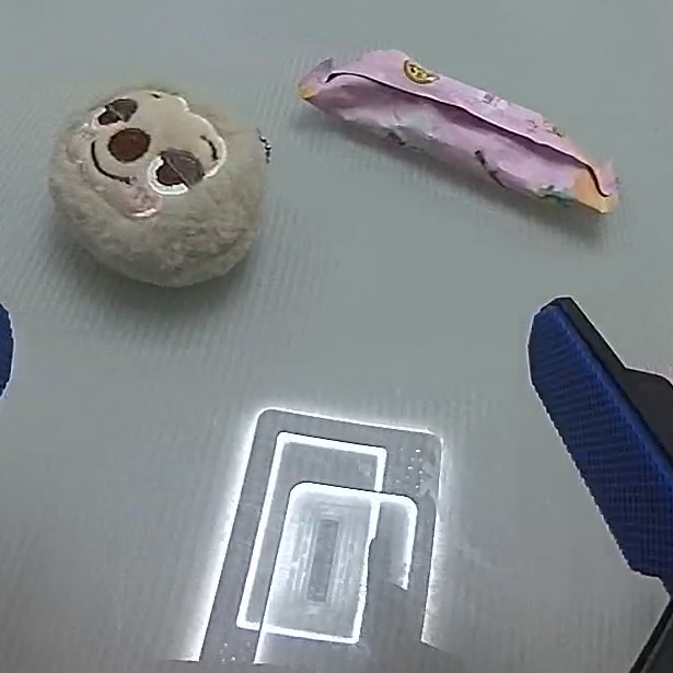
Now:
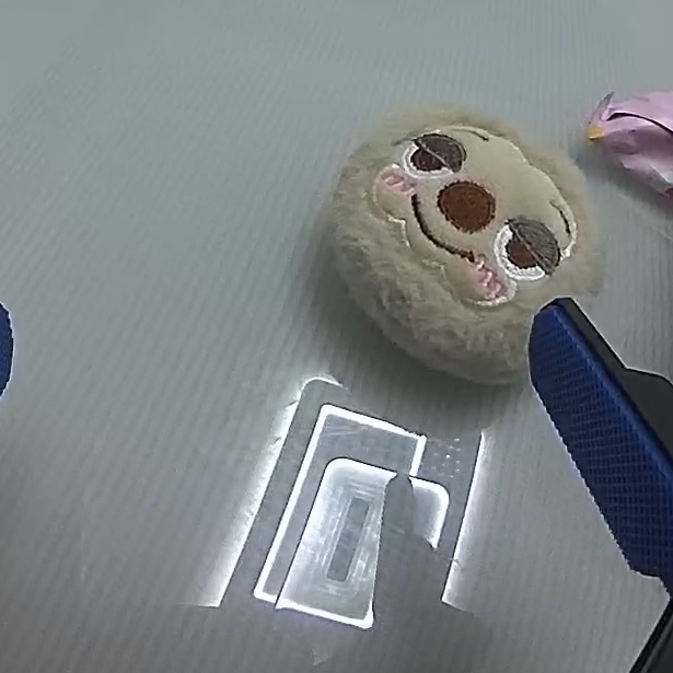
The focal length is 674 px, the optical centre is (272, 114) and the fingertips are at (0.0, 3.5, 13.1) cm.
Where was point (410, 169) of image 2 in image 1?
[95, 124]
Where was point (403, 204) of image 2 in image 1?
[84, 149]
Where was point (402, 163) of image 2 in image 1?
[91, 122]
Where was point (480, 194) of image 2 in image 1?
[141, 135]
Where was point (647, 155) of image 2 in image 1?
[364, 107]
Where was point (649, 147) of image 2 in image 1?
[364, 99]
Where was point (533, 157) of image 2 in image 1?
[199, 106]
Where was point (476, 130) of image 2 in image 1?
[154, 92]
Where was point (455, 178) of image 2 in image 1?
[124, 127]
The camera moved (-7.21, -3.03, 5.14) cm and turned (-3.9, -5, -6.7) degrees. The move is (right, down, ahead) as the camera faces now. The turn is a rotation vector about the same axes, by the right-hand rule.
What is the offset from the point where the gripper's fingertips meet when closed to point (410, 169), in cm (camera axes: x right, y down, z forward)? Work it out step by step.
Same point in image 1: (95, 124)
Lens distortion: small
Without the rotation = (95, 124) rotated by (3.9, 5, 6.7) degrees = (159, 61)
Disparity in x = 159 - 410 = -251 px
Pixels from centre = 159 - 272 = -113 px
Depth = (focal length * move right - pixels from centre * move ahead) / disparity = (674 * (-7.21) - (-113) * 5.14) / (-251) = (-4859.54 - (-580.82)) / (-251) = -4278.72 / (-251) = 17.0 cm
Right of the camera = (x - centre x) * depth / focal length = (410 - 272) * 17.0 / 674 = 3.5 cm
Down from the camera = (y - centre y) * depth / focal length = (169 - 114) * 17.0 / 674 = 1.4 cm
From the fingertips = (right, down, depth) - fingertips = (3.5, 1.4, 17.0) - (0.0, 3.5, 13.1) = (3.5, -2.1, 3.9) cm
Is that point where the fingertips would close? no
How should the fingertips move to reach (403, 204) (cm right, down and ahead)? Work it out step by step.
Same point in image 1: (84, 149)
Lens distortion: small
Without the rotation = (84, 149) rotated by (3.9, 5, 6.7) degrees = (146, 85)
Disparity in x = 146 - 403 = -257 px
Pixels from centre = 146 - 272 = -126 px
Depth = (focal length * move right - pixels from centre * move ahead) / disparity = (674 * (-7.21) - (-126) * 5.14) / (-257) = (-4859.54 - (-647.64)) / (-257) = -4211.9 / (-257) = 16.4 cm
Right of the camera = (x - centre x) * depth / focal length = (403 - 272) * 16.4 / 674 = 3.2 cm
Down from the camera = (y - centre y) * depth / focal length = (204 - 114) * 16.4 / 674 = 2.2 cm
From the fingertips = (right, down, depth) - fingertips = (3.2, 2.2, 16.4) - (0.0, 3.5, 13.1) = (3.2, -1.3, 3.3) cm
Is that point where the fingertips would close? no
